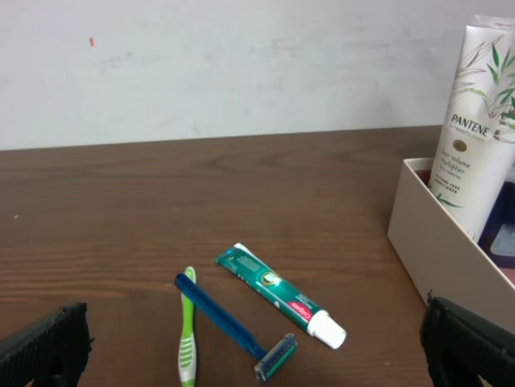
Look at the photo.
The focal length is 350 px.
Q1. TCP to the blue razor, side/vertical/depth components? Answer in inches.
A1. right: 0.7 inches, down: 5.6 inches, forward: 3.9 inches

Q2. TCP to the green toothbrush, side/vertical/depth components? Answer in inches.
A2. left: 1.7 inches, down: 5.4 inches, forward: 4.3 inches

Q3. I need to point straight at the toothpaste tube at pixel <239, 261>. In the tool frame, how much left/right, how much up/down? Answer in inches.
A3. left: 0.3 inches, down: 5.1 inches

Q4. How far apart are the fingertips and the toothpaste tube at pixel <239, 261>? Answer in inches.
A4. 9.3 inches

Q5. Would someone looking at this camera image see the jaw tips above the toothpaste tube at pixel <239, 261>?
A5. no

